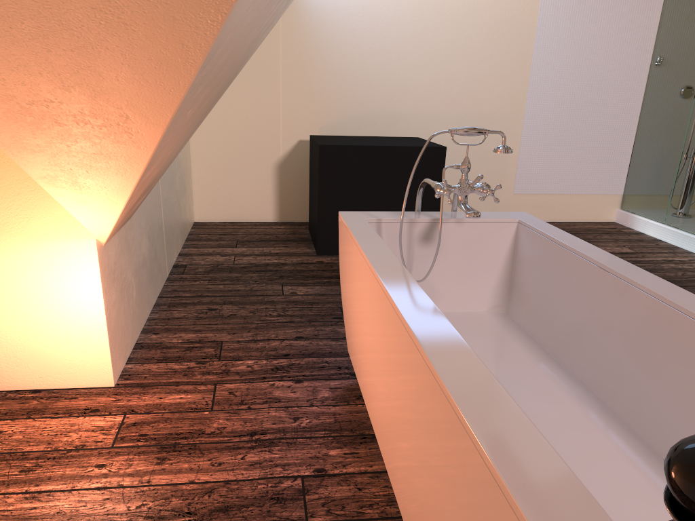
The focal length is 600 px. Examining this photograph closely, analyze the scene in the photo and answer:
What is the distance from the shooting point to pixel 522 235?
2.38 metres

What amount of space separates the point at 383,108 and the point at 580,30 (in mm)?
1776

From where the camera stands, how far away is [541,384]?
1846mm

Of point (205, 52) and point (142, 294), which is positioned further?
point (142, 294)

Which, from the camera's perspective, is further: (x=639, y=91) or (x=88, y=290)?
(x=639, y=91)

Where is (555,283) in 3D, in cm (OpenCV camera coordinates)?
(73, 0, 210)

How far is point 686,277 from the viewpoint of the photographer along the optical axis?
3.99m

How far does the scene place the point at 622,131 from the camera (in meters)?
5.38

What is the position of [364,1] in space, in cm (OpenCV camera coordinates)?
(13, -225, 477)

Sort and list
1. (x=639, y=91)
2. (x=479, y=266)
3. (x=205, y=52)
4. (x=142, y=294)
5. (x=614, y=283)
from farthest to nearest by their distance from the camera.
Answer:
(x=639, y=91) > (x=142, y=294) > (x=479, y=266) > (x=614, y=283) > (x=205, y=52)

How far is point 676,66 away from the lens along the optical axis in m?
4.88

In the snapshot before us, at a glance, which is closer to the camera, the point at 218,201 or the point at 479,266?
the point at 479,266

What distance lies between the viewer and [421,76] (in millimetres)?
5001

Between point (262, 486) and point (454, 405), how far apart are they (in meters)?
1.02

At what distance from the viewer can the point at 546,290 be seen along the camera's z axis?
2.17m

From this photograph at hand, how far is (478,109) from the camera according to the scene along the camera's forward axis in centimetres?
515

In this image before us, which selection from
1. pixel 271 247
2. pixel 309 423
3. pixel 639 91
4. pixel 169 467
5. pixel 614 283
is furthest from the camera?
pixel 639 91

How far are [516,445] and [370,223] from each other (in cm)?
155

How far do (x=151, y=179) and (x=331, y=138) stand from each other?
2589 millimetres

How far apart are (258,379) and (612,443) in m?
1.38

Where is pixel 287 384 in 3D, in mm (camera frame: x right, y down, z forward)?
(-241, 403, 2412)

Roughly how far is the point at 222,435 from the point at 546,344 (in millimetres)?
1166

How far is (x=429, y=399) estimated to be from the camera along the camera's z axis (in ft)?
3.75
